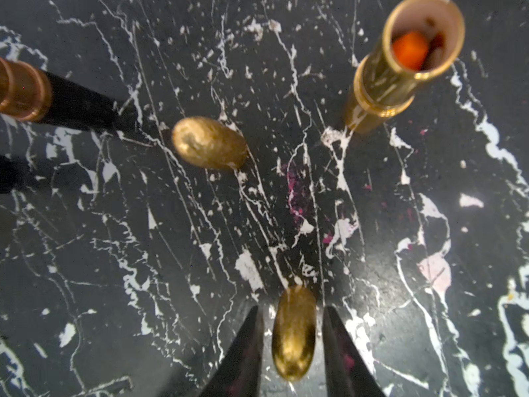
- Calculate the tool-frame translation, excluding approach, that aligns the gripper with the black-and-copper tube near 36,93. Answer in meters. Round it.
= left by 0.10, up by 0.08
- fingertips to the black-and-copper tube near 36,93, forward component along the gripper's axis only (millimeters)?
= 30
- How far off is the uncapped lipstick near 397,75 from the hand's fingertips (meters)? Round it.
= 0.09
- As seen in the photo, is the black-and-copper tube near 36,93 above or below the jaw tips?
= above
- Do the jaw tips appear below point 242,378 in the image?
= no
